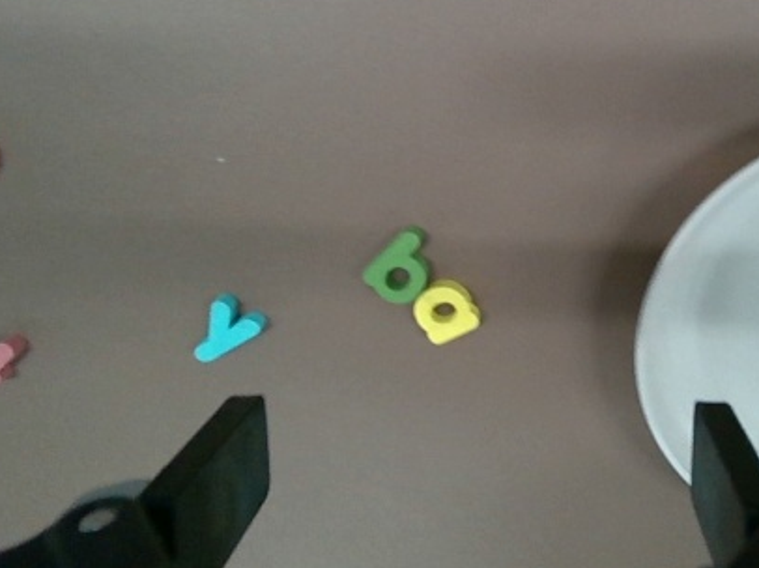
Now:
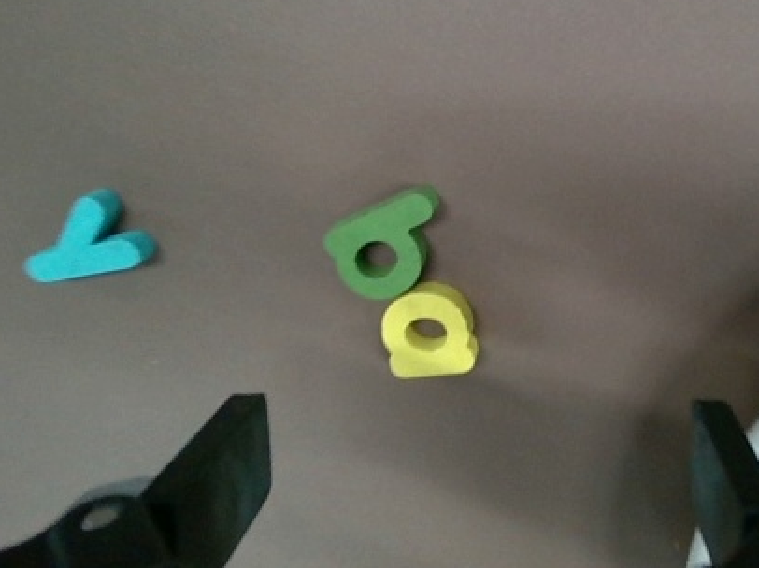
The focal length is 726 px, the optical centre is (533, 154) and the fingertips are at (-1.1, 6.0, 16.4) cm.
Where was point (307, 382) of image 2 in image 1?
[384, 366]
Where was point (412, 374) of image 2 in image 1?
[444, 340]
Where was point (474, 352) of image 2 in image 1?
[477, 314]
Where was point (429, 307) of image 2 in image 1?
[439, 296]
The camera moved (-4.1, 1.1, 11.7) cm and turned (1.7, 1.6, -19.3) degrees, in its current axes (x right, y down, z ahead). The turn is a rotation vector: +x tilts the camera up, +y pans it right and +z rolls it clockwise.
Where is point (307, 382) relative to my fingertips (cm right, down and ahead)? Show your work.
In image 1: (384, 366)
Lens distortion: small
Without the rotation = (384, 366) rotated by (-1.7, -1.6, 19.3) degrees = (295, 325)
Parallax in y = 325 − 382 = -57 px
Pixels from centre = 325 − 154 = 171 px
Depth = (focal length × move down − pixels from centre × move ahead) / parallax = (726 × 1.1 − 171 × 11.7) / (-57) = (798.6 − 2000.7) / (-57) = -1202.1 / (-57) = 21.1 cm
Right of the camera = (x − centre x) × depth / focal length = (307 − 533) × 21.1 / 726 = -6.6 cm
Down from the camera = (y − centre y) × depth / focal length = (382 − 154) × 21.1 / 726 = 6.6 cm
Offset = (right, down, depth) − fingertips = (-6.6, 6.6, 21.1) − (-1.1, 6.0, 16.4) = (-5.5, 0.6, 4.7) cm
If I closed now, would that point be between the fingertips? no
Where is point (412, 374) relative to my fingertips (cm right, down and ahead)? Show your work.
In image 1: (444, 340)
Lens distortion: small
Without the rotation = (444, 340) rotated by (-1.7, -1.6, 19.3) degrees = (362, 320)
Parallax in y = 320 − 374 = -54 px
Pixels from centre = 320 − 154 = 166 px
Depth = (focal length × move down − pixels from centre × move ahead) / parallax = (726 × 1.1 − 166 × 11.7) / (-54) = (798.6 − 1942.2) / (-54) = -1143.6 / (-54) = 21.2 cm
Right of the camera = (x − centre x) × depth / focal length = (412 − 533) × 21.2 / 726 = -3.5 cm
Down from the camera = (y − centre y) × depth / focal length = (374 − 154) × 21.2 / 726 = 6.4 cm
Offset = (right, down, depth) − fingertips = (-3.5, 6.4, 21.2) − (-1.1, 6.0, 16.4) = (-2.4, 0.4, 4.8) cm
If I closed now, would that point be between the fingertips? no
